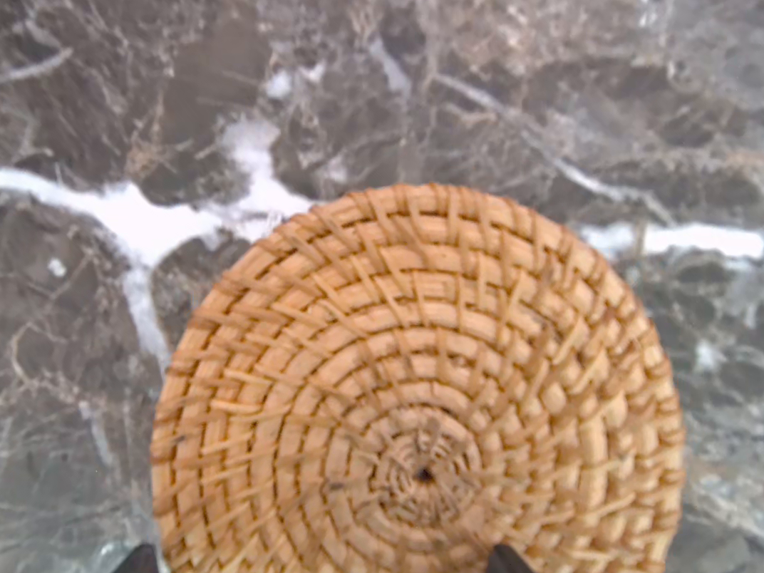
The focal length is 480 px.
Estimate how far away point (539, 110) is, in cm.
9.4
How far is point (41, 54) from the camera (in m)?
0.096
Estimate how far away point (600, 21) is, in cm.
9.3
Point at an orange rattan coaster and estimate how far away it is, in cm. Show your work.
Location: (417, 402)
Opposite edges: (152, 455), (681, 455)
Apparent size = 681 - 152 = 529 px
Real size ≈ 10.0 cm
Distance from the camera = focal length × real size / apparent size = 480 × 10.0 / 529 = 9.1 cm
